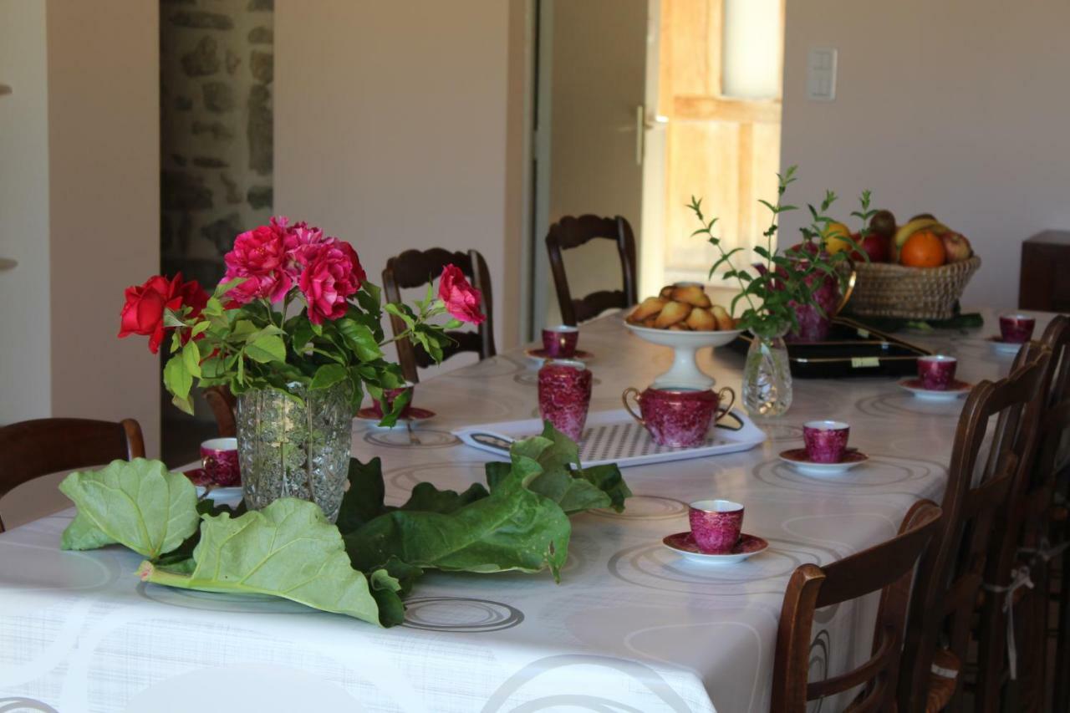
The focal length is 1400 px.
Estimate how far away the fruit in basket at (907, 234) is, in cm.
307.6
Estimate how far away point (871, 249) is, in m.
3.07
